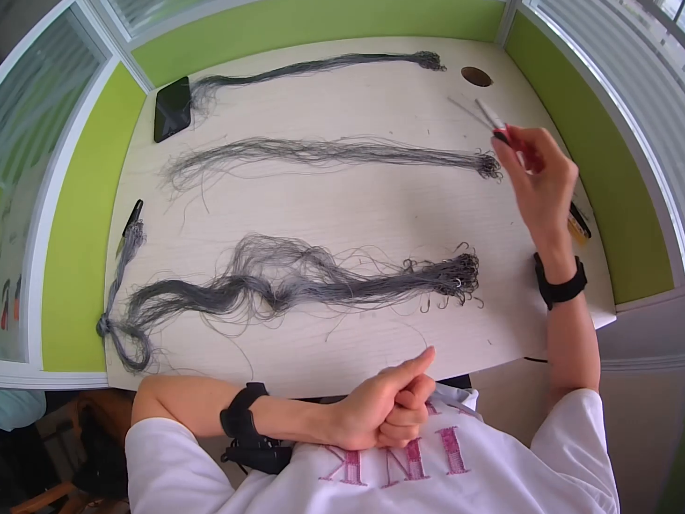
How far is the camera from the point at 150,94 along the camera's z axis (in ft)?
1.46

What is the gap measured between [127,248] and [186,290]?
0.13 meters

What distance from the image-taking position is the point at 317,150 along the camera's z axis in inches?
14.75

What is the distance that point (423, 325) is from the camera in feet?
1.02

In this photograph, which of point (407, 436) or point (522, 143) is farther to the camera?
point (522, 143)

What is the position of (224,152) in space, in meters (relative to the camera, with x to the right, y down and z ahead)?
(-0.176, -0.158, 0.386)

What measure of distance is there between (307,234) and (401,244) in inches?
4.40

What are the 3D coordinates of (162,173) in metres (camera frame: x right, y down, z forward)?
(-0.288, -0.135, 0.382)

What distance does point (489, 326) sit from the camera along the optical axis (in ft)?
1.00

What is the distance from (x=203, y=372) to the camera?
308mm

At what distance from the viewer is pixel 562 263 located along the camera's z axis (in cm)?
22.1

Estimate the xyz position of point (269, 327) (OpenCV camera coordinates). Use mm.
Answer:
(-84, 82, 317)

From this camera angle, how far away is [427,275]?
1.021 feet

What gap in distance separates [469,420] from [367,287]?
182 millimetres

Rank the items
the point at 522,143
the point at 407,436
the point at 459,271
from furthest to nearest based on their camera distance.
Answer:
the point at 459,271, the point at 522,143, the point at 407,436

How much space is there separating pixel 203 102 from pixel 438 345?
537 mm

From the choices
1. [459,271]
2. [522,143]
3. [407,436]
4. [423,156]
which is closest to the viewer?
[407,436]

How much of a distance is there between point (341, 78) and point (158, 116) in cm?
34.9

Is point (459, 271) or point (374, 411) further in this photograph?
point (459, 271)

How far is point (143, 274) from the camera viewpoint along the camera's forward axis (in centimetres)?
34.2

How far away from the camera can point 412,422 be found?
0.21 metres

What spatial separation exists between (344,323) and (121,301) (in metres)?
0.33

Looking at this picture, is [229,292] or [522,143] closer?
[522,143]
